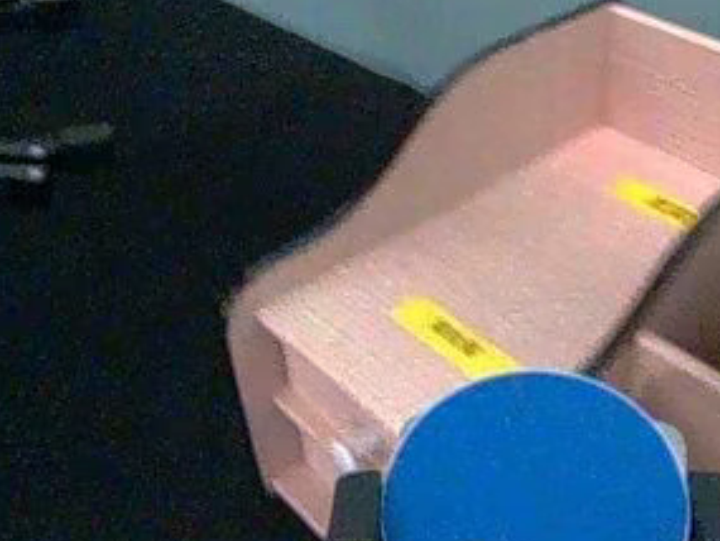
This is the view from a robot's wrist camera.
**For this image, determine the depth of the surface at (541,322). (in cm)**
roughly 31.5 cm

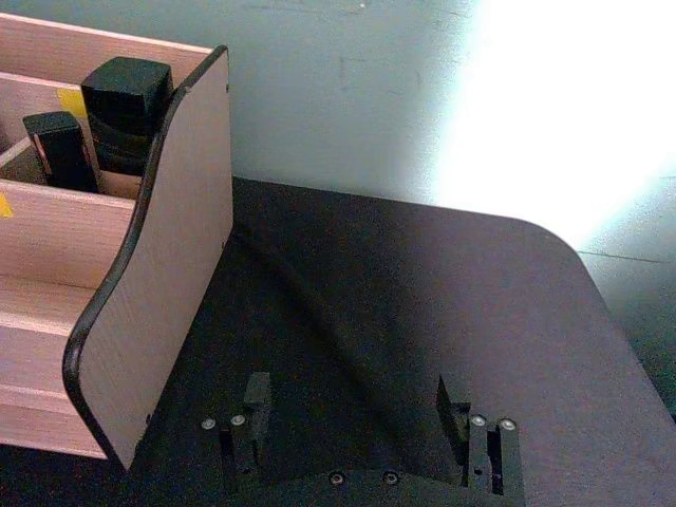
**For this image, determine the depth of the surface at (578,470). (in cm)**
roughly 22.6 cm

